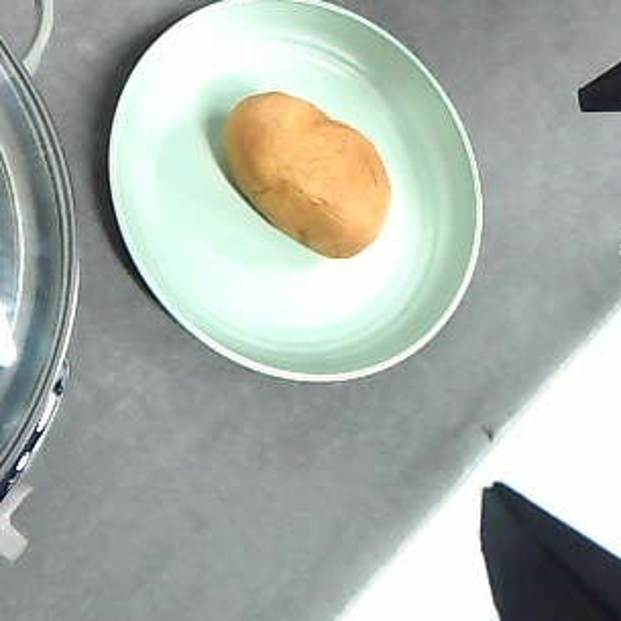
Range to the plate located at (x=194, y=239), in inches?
18.3 in.
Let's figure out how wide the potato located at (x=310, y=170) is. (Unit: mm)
It's about 61 mm across.
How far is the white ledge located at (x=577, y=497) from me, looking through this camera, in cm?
It's roughly 50.5 cm from the lens.
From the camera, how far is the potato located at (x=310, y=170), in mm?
Somewhere near 441 mm.
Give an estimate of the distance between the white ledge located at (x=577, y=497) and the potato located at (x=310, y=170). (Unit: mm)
They're about 236 mm apart.
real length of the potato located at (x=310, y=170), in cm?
I'd guess 9.5 cm.
